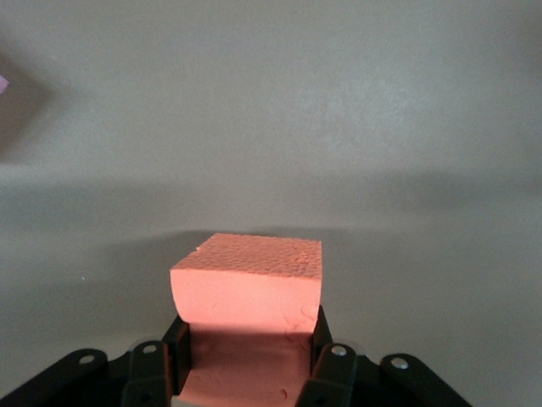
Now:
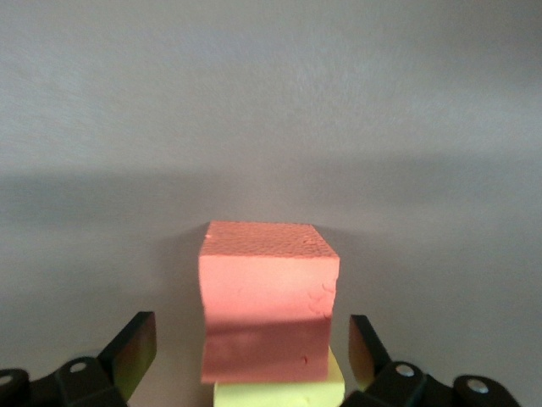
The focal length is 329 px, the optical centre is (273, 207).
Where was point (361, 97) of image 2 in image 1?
[365, 190]
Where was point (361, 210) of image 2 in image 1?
[364, 275]
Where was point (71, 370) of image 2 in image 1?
on the gripper
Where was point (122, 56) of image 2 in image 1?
[185, 161]
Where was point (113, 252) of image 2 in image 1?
[169, 310]
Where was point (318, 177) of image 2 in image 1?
[331, 250]
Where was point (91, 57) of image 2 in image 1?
[161, 161]
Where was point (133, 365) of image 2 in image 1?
on the gripper
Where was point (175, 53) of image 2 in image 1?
[226, 159]
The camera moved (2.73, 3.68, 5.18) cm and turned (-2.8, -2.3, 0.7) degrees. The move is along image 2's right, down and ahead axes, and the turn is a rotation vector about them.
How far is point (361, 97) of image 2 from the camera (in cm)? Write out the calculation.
Same point in image 1: (365, 190)
Lens distortion: small
Without the rotation = (365, 190) rotated by (2.8, 2.3, -0.7) degrees = (379, 172)
Shift in y = 172 - 97 = 75 px
Pixels from centre = 172 - 207 = -35 px
Depth = (focal length * move down - pixels from centre * move ahead) / shift = (329 * 3.68 - (-35) * 5.18) / 75 = (1210.72 - (-181.3)) / 75 = 1392.02 / 75 = 18.6 cm
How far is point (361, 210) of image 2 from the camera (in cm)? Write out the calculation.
Same point in image 1: (364, 275)
Lens distortion: small
Without the rotation = (364, 275) rotated by (2.8, 2.3, -0.7) degrees = (378, 258)
Shift in y = 258 - 210 = 48 px
Pixels from centre = 258 - 207 = 51 px
Depth = (focal length * move down - pixels from centre * move ahead) / shift = (329 * 3.68 - 51 * 5.18) / 48 = (1210.72 - 264.18) / 48 = 946.54 / 48 = 19.7 cm
